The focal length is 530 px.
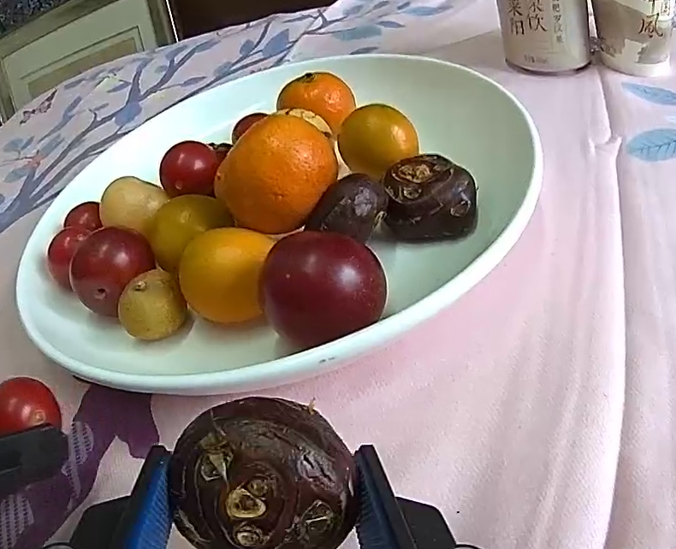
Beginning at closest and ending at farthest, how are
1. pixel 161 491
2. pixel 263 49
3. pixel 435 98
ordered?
pixel 161 491, pixel 435 98, pixel 263 49

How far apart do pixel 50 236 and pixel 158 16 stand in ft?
3.38

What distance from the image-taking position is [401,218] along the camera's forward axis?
20.7 centimetres

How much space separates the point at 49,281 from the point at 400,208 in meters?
0.17

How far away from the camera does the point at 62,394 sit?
0.21 metres

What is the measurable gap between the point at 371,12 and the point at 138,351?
1.373 feet

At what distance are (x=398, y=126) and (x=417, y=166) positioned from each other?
2.8 centimetres

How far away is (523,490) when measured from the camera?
0.14 m

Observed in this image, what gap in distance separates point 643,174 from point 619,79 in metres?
0.11

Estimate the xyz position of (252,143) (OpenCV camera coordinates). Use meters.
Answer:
(-0.031, -0.049, 0.190)

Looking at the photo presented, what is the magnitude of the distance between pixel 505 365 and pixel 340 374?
0.191 feet

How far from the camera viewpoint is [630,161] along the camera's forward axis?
0.23 meters

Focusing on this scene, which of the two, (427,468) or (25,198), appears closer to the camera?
(427,468)

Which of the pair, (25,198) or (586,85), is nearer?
(586,85)

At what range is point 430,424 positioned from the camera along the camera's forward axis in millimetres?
163

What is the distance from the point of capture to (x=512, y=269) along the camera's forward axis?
0.667ft

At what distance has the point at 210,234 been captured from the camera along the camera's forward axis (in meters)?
0.19

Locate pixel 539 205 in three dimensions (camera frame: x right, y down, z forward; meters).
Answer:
(0.092, -0.032, 0.227)

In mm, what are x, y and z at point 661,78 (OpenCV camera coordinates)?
(220, -135, 289)

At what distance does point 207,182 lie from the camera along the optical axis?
235mm

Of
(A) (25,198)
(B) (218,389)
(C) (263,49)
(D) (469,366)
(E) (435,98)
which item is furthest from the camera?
(C) (263,49)

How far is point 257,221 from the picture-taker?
19.5 cm
